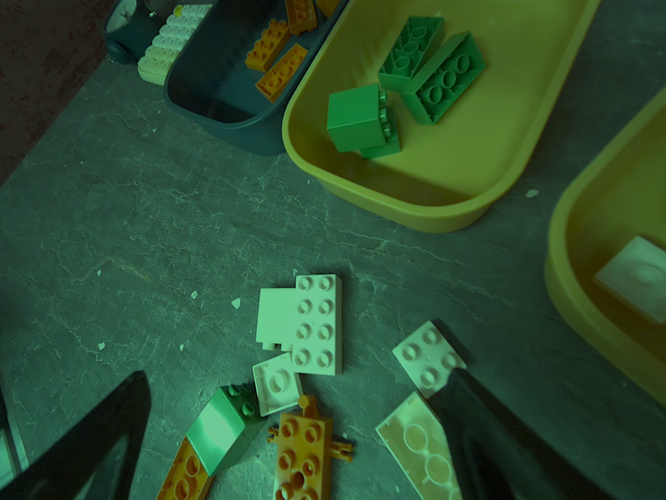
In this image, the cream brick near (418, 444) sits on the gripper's right.
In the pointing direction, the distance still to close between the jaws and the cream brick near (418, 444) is 43 millimetres.
